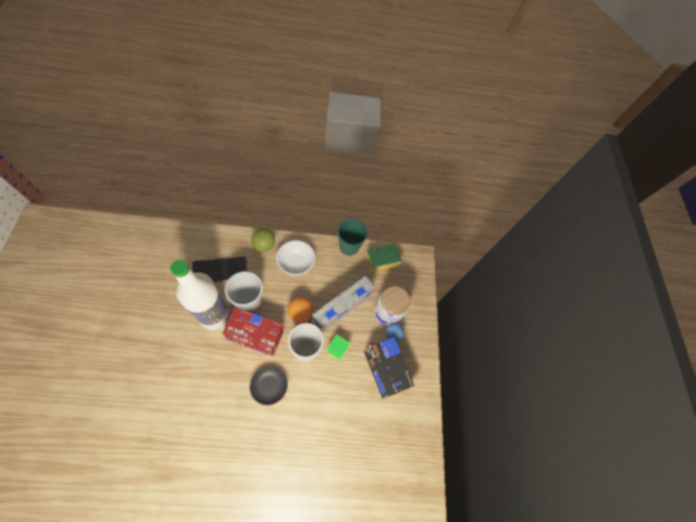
Input: need distance pixel (x=263, y=350) to the bottle near (x=199, y=296)
Output: 217 mm
Input: need distance the jar near (x=392, y=305) to the sponge near (x=383, y=258)
Output: 169 mm
Input: need distance pixel (x=361, y=467) to the block near (x=338, y=347)
Output: 268 mm
Input: need distance pixel (x=119, y=454) to pixel (x=185, y=94)
Output: 2105 mm
Input: need distance pixel (x=498, y=110) to pixel (x=380, y=347)
Output: 2224 mm
Input: Which one is closer to the lens, the block near (x=338, y=347) or pixel (x=185, y=94), in this image?
Output: the block near (x=338, y=347)
Input: What's the camera's distance to the jar near (x=392, y=305)?
Output: 912 mm
Input: Which has the larger depth value, the bottle near (x=199, y=296) or the sponge near (x=383, y=258)?
Output: the sponge
